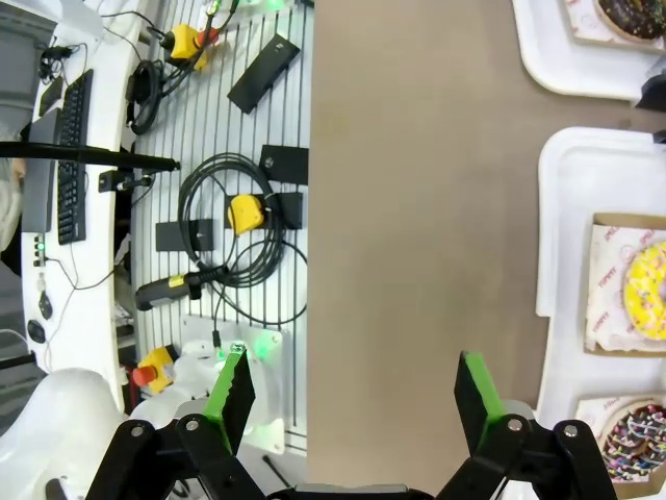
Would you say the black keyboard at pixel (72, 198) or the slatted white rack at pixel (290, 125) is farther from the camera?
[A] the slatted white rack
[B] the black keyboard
B
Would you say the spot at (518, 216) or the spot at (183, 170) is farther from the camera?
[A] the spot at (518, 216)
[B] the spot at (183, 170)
B
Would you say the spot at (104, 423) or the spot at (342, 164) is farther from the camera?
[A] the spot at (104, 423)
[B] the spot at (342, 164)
B
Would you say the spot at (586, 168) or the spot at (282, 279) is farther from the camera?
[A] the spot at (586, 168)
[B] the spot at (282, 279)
B
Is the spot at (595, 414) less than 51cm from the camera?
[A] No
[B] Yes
B
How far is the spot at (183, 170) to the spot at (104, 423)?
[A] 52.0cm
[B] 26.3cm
A
